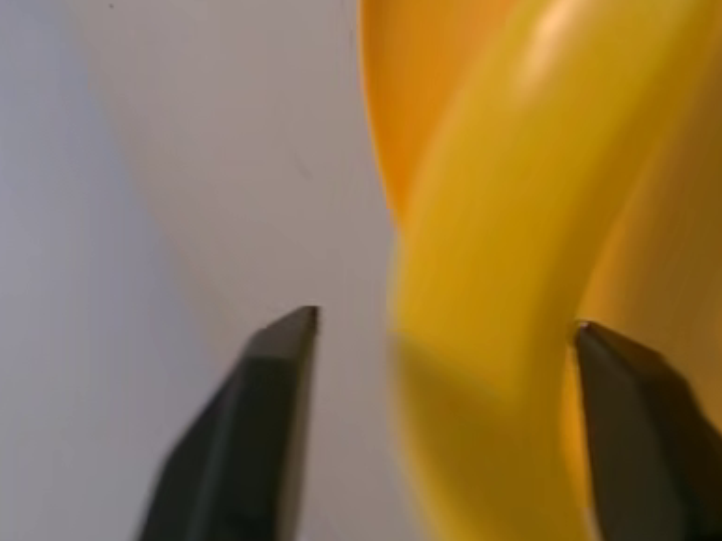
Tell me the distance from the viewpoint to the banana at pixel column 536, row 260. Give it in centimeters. 11.7 cm
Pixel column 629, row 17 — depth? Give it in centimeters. 10.4 cm
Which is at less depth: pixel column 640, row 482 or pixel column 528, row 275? Pixel column 640, row 482
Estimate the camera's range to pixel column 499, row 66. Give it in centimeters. 11.3 cm
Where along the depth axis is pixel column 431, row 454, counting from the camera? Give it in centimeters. 13.1 cm
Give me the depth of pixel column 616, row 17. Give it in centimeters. 10.4 cm
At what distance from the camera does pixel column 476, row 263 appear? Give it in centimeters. 11.9 cm
